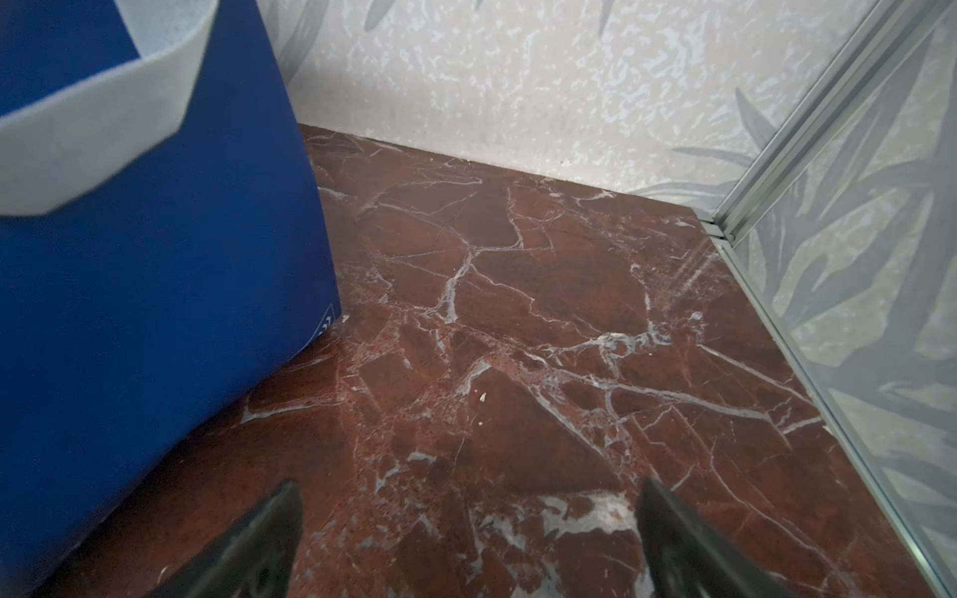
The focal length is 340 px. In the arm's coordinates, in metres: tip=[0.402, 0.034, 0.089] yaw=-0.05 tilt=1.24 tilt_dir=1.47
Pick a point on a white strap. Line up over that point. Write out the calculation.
White strap: at (75, 135)
Where the gripper would land: (442, 554)
Error right in the picture ≈ -0.102 m
Error up in the picture ≈ 0.049 m
Picture right, in the arm's axes = (cos(yaw), sin(yaw)) = (cos(-0.05), sin(-0.05)) = (0.999, -0.050)
Picture up, in the arm's axes = (-sin(yaw), cos(yaw)) = (0.050, 0.999)
Move = error right × picture right + error up × picture up = -0.102 × (0.999, -0.050) + 0.049 × (0.050, 0.999) = (-0.099, 0.054) m
New position = tip + move = (0.402, 0.034) + (-0.099, 0.054) = (0.303, 0.088) m
Distance to move = √((-0.099)² + 0.054²) = 0.113 m
Already lined up (within 0.02 m)? 0.113 ≥ 0.02, so no
